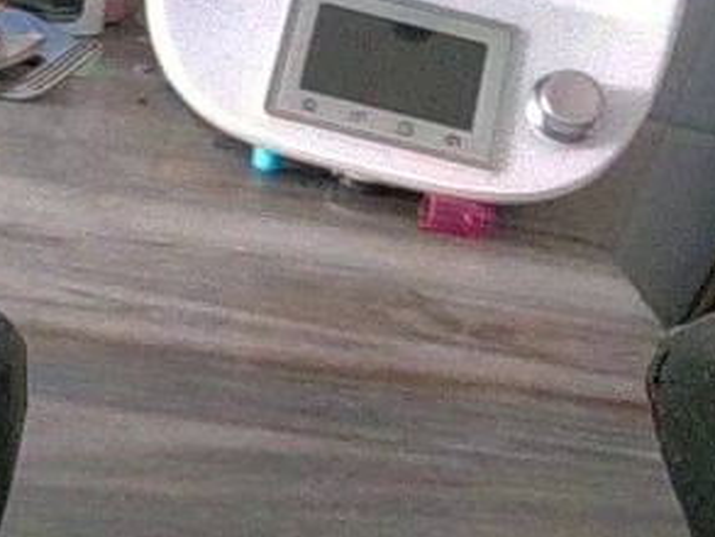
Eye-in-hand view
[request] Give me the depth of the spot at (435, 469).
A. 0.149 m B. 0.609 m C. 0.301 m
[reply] C.
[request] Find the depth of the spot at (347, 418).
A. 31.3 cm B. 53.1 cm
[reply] A.
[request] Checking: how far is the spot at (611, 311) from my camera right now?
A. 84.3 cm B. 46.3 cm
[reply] B.
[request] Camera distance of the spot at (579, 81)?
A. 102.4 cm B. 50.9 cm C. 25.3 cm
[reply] B.
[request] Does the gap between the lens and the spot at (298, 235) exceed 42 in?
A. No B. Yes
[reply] A.
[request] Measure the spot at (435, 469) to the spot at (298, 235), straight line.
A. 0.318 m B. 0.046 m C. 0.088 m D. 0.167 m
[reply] D.
